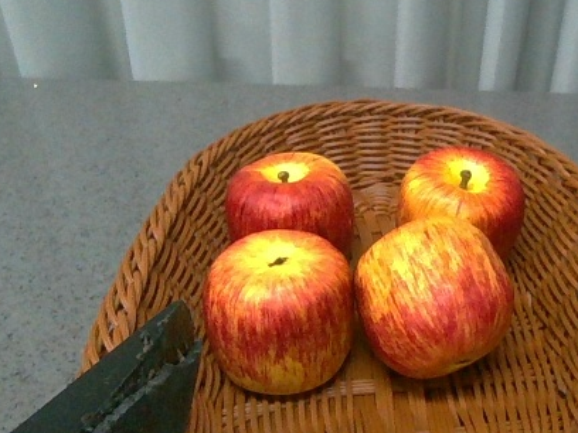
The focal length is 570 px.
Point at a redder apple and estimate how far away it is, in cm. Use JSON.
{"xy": [276, 289], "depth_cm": 22.9}
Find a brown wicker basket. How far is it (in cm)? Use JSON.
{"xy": [557, 429], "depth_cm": 24.1}
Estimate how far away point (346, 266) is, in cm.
25.1
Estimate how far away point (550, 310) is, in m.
0.299
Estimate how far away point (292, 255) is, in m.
0.247
